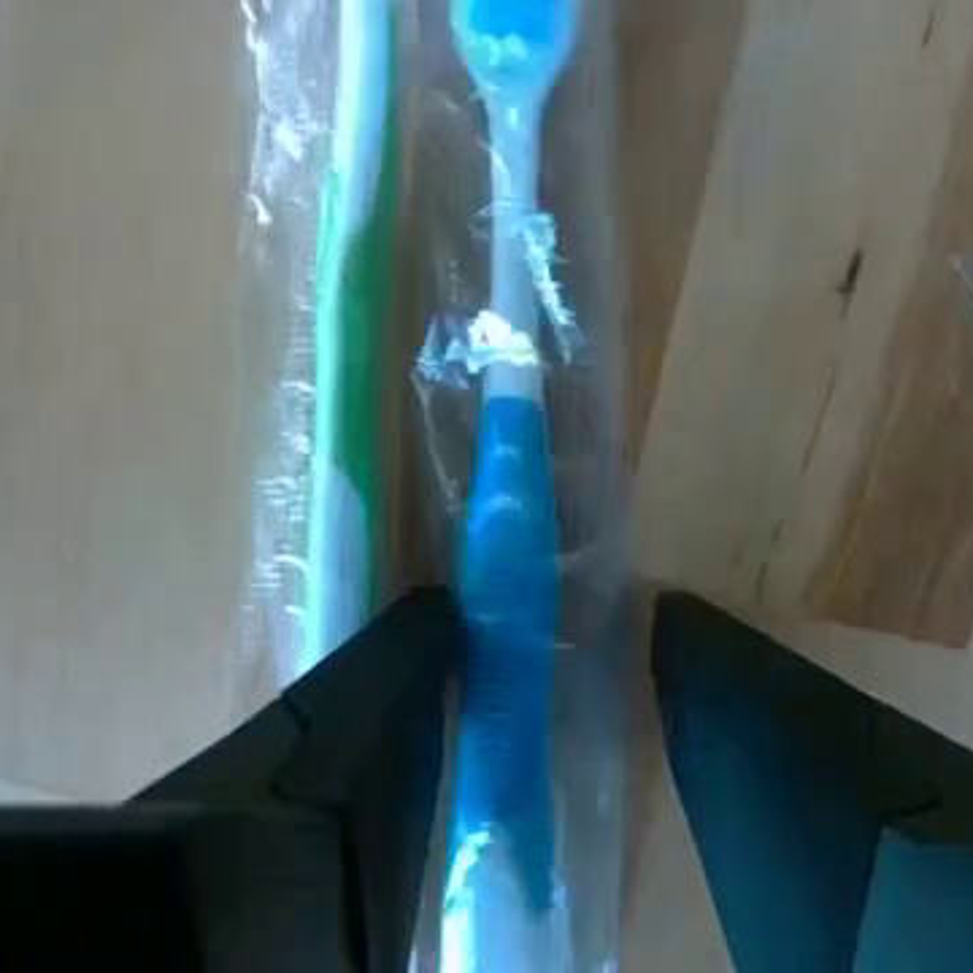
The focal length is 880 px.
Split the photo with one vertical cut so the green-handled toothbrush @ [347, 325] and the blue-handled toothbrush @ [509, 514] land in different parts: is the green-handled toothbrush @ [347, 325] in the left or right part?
Left.

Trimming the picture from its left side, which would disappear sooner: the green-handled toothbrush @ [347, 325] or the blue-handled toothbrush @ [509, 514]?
The green-handled toothbrush.

